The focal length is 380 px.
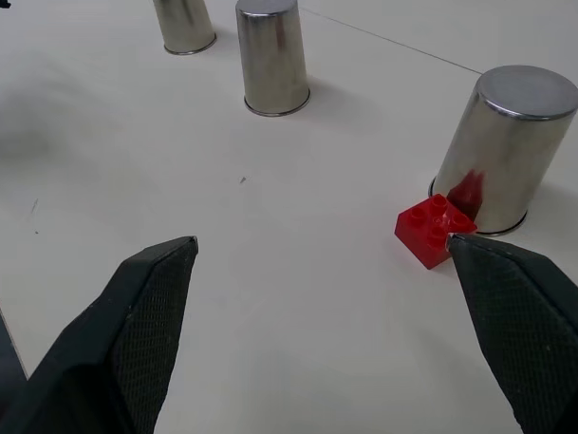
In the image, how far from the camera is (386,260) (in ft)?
0.690

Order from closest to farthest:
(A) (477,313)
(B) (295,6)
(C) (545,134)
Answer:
1. (A) (477,313)
2. (C) (545,134)
3. (B) (295,6)

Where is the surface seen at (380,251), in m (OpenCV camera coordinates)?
(0.052, 0.020, 0.215)

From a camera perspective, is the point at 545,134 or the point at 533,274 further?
the point at 545,134

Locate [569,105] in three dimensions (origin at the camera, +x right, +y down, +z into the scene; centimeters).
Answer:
(12.8, -5.1, 16.9)

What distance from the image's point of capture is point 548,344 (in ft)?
0.215

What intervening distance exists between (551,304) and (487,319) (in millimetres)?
20

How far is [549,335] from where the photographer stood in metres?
0.065

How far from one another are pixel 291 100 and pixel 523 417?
10.61 inches

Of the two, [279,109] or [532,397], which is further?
[279,109]

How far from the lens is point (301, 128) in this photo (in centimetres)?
29.7

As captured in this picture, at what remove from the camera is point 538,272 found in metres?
0.073

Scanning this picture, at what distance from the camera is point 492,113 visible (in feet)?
0.581

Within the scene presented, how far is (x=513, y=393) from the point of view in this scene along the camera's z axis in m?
0.074

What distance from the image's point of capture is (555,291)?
0.068 meters

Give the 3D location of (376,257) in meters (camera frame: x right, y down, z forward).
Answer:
(0.049, 0.023, 0.212)

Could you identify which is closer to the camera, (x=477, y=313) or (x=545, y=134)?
(x=477, y=313)

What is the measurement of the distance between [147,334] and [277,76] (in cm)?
25.4

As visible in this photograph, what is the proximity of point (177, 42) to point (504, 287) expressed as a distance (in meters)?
0.391

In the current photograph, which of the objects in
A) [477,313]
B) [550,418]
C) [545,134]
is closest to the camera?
[550,418]

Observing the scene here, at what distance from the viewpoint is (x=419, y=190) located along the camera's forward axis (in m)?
0.243

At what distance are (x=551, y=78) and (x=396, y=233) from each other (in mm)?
109

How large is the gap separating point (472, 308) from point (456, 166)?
0.132 m
